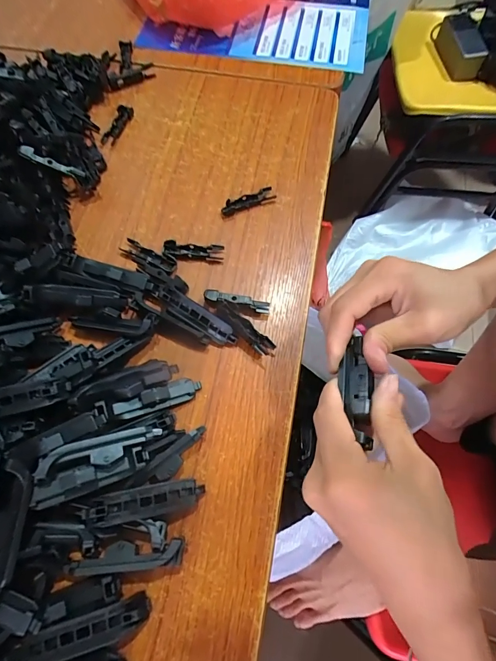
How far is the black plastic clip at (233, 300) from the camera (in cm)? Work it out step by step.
Edge pixels: (203, 293), (269, 309)
True span ≈ 5.8 cm
Span in pixels = √((269 − 203)² + (309 − 293)²) = 68 px
Focal length ≈ 340 px
Distance from the camera = focal length × true span ÷ span in pixels = 340 × 5.8 ÷ 68 = 29.0 cm
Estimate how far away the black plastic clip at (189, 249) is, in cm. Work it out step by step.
Edge pixels: (163, 248), (222, 254)
True span ≈ 5.5 cm
Span in pixels = √((222 − 163)² + (254 − 248)²) = 59 px
Distance from the camera = focal length × true span ÷ span in pixels = 340 × 5.5 ÷ 59 = 31.7 cm
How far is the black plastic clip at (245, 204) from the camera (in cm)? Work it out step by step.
Edge pixels: (220, 213), (274, 193)
True span ≈ 5.6 cm
Span in pixels = √((274 − 220)² + (213 − 193)²) = 58 px
Distance from the camera = focal length × true span ÷ span in pixels = 340 × 5.6 ÷ 58 = 32.8 cm
